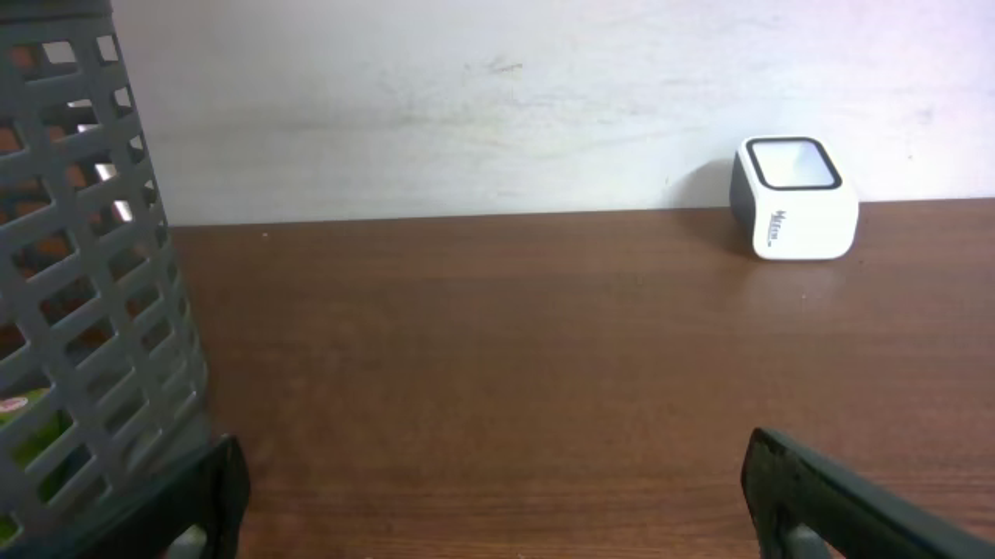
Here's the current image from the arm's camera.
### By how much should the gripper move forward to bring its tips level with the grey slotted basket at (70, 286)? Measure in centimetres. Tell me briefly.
About 13.6 cm, forward only.

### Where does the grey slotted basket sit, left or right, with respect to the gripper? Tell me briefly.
Left, that's it.

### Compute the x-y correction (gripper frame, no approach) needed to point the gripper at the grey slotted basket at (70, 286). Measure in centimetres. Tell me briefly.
Move 19.9 cm to the left and 3.2 cm down.

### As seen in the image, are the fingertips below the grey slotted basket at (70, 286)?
Yes.

